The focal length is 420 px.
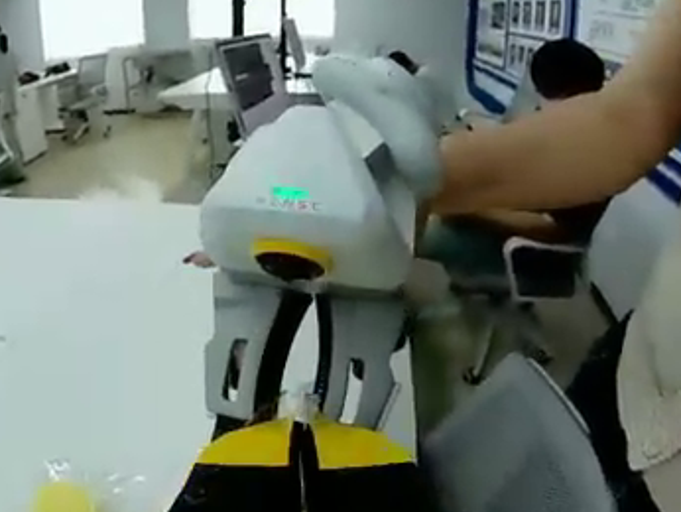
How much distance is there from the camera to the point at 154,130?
4.127m

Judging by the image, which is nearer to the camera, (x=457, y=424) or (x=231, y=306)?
(x=231, y=306)

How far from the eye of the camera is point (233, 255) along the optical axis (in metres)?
0.138

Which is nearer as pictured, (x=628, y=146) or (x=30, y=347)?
(x=628, y=146)

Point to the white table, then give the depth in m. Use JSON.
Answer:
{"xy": [16, 323], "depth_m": 0.518}

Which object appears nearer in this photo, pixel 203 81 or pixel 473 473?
pixel 473 473

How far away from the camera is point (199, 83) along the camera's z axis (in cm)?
240.8

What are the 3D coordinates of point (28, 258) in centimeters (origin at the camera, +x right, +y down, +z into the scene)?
(-62.6, 1.8, 67.2)

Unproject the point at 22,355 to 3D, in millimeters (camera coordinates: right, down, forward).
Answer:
(-457, 157, 467)

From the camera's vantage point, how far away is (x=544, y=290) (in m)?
1.222

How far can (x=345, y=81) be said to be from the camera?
0.435 feet

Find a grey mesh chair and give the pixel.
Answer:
(530, 473)

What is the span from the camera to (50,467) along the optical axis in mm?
338

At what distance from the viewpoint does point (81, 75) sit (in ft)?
12.590

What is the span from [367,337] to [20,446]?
0.467 meters

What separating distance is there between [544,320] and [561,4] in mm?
1865

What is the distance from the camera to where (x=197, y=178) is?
303.3 cm

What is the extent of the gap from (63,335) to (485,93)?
13.286 feet

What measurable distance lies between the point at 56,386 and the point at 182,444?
20.2 cm
